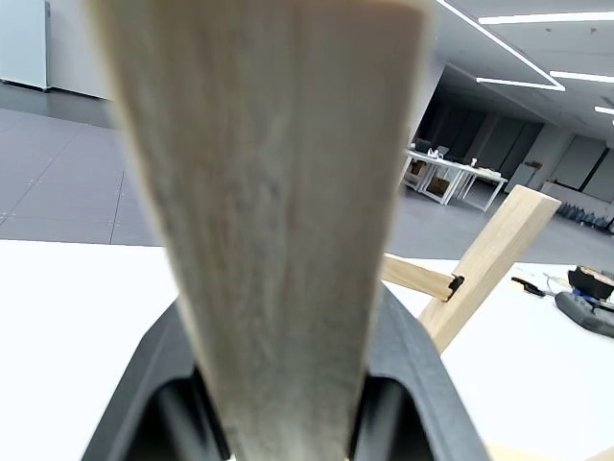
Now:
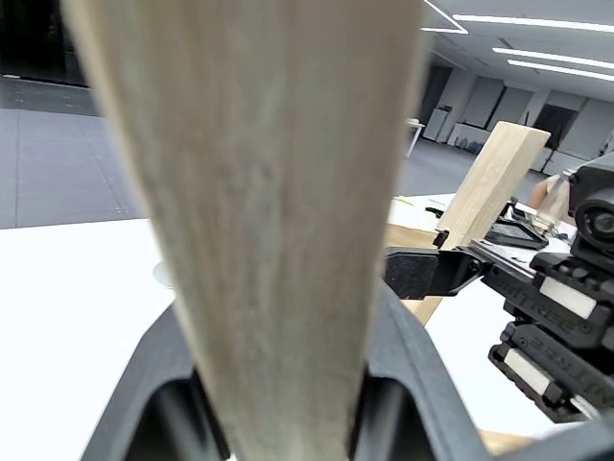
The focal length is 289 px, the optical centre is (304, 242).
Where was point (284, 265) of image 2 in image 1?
moved
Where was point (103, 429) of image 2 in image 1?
on the gripper
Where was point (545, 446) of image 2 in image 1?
out of view
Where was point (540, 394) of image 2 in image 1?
out of view
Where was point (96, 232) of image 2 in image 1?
hidden
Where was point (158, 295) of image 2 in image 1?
hidden
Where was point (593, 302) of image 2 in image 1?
out of view
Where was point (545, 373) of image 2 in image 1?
out of view
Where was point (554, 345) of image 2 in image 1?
out of view
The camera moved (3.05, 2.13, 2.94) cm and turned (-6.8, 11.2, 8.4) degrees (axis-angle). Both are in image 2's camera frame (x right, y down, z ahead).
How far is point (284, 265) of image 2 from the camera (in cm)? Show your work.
In image 1: it moved, so can't triangulate
Depth by eye ≈ 4.4 cm
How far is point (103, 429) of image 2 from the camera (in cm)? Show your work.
In image 1: it moves with the camera, so can't triangulate
Depth by eye ≈ 4.7 cm
